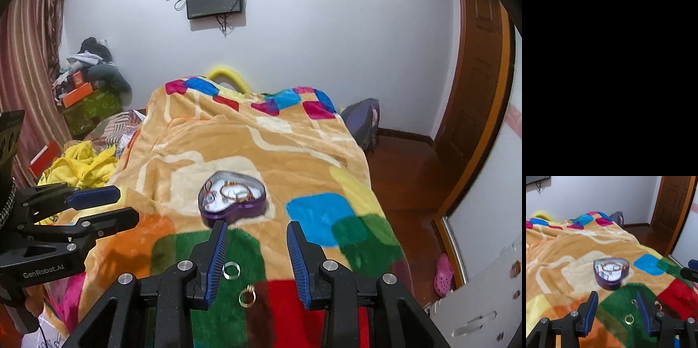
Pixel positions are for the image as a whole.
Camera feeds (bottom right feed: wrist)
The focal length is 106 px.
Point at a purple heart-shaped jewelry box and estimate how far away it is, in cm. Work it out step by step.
Pixel: (611, 273)
Edges: (594, 273), (628, 273)
Span in the image = 628 − 594 = 34 px
Physical span ≈ 9.4 cm
Depth = focal length × physical span / span in the image = 106 × 9.4 / 34 = 29.3 cm
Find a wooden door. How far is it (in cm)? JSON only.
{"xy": [674, 199], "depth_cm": 138.5}
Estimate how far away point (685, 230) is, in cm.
97.5
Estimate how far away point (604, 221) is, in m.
0.727
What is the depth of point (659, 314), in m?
0.074
